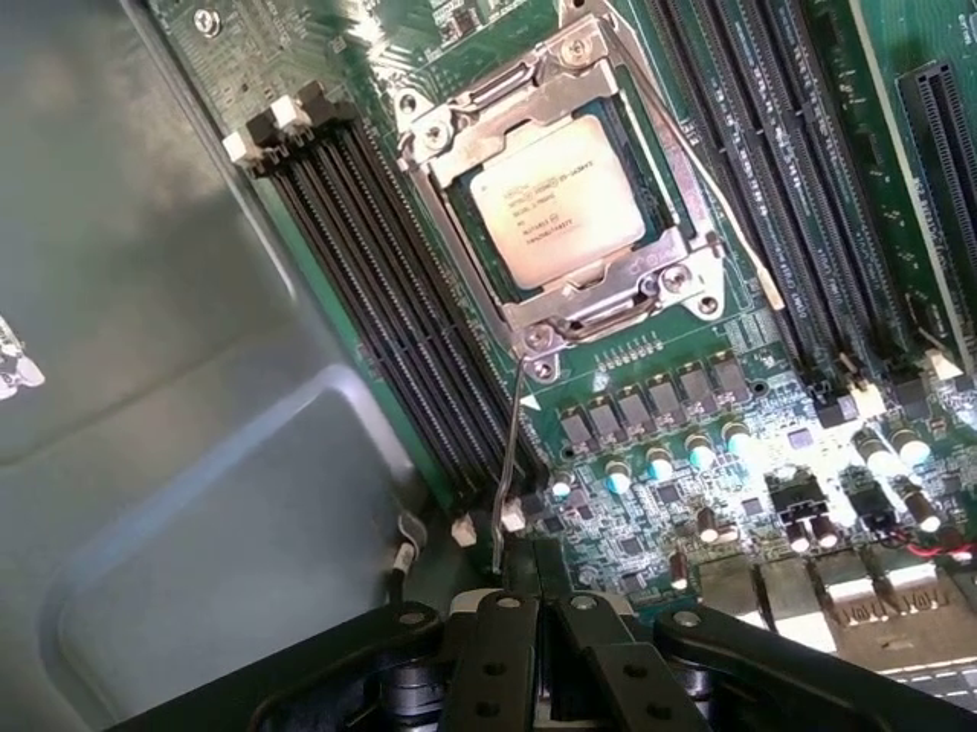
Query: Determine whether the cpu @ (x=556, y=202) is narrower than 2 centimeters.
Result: no
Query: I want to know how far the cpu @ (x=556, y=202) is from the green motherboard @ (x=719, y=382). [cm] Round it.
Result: 8 centimeters
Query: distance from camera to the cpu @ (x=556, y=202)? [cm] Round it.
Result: 18 centimeters
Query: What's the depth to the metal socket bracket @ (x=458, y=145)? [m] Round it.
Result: 0.18 meters
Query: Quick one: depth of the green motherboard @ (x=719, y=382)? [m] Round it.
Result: 0.19 meters
